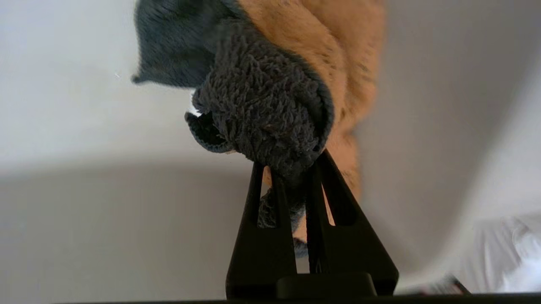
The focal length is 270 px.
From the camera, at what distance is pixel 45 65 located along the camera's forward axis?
0.562 feet

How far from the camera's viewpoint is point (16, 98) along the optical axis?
0.183m

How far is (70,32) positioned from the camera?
6.31 inches

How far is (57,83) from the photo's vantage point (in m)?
0.178

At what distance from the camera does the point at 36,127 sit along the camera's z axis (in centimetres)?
19.6

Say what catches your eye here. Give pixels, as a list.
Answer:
- towel (261, 114)

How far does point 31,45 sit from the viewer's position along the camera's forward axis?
0.540 feet

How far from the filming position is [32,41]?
163 mm

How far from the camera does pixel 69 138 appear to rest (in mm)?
205

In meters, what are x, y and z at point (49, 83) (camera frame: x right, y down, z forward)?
(-0.147, -0.047, 0.178)

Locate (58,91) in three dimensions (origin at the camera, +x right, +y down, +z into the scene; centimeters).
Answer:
(-14.3, -4.3, 18.1)
